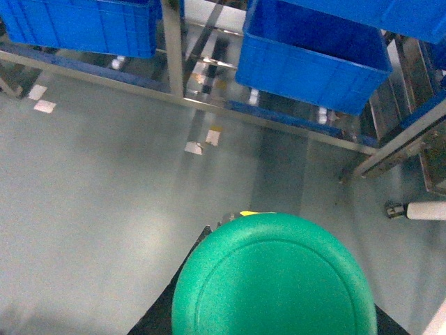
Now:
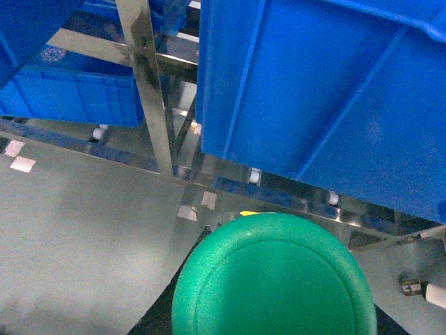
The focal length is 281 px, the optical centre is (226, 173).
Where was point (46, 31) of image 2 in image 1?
out of view
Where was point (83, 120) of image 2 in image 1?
[103, 50]
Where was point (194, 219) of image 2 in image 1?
[200, 153]
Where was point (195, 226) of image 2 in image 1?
[200, 161]
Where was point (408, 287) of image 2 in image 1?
[392, 209]
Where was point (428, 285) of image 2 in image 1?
[410, 204]
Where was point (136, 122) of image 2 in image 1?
[150, 54]
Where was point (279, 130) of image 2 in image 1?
out of view
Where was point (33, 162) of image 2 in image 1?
[54, 104]
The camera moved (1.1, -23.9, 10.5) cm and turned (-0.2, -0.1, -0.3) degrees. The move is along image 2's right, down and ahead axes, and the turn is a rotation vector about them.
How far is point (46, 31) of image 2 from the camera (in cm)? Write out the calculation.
Match in image 1: out of view, so can't triangulate
Depth ≈ 30.3 cm
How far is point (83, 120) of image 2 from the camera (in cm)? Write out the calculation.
Match in image 1: (103, 50)
Lens distortion: small
With the camera's turn undone = (103, 50) rotated by (0.2, 0.1, 0.3) degrees = (104, 48)
Parallax in y = 48 - 120 = -72 px
Pixels from centre = 48 - 173 = -125 px
Depth = (focal length * move down - pixels from centre * move ahead) / parallax = (281 * (-23.9) - (-125) * 10.5) / (-72) = (-6715.9 - (-1312.5)) / (-72) = -5403.4 / (-72) = 75.0 cm
